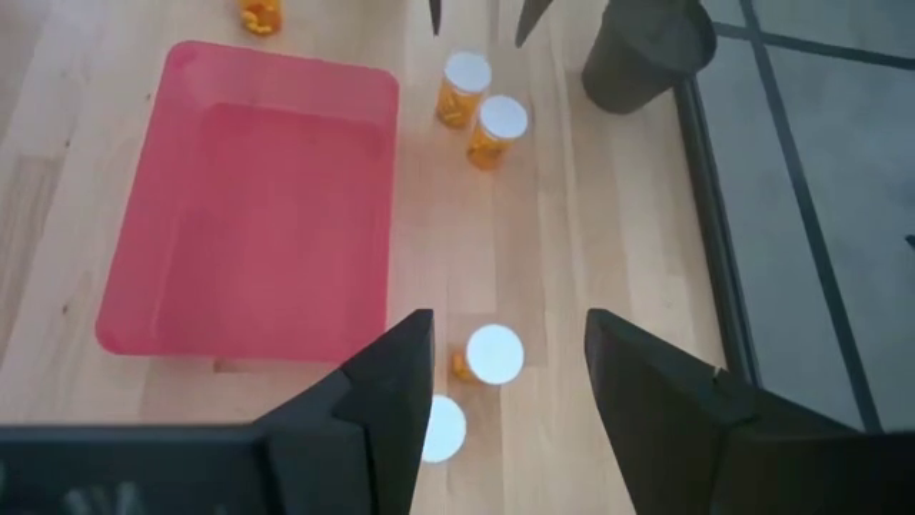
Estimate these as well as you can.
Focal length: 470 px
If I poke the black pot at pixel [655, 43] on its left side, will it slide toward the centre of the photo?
No.
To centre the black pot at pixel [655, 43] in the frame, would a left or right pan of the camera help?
Right.
